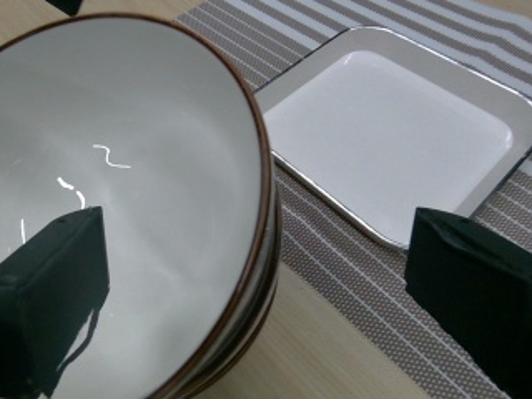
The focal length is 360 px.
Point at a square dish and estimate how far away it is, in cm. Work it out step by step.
Position in the image: (403, 135)
Edge pixels: (309, 55), (486, 198)
Size in pixels = sqrt((486 - 309)^2 + (198 - 55)^2) = 228 px
True size ≈ 15.3 cm
Distance = focal length * true size / size in pixels = 360 * 15.3 / 228 = 24.2 cm
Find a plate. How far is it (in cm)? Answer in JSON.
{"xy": [127, 130], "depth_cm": 14.6}
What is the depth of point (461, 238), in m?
0.08
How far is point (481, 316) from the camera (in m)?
0.07
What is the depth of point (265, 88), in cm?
25.3
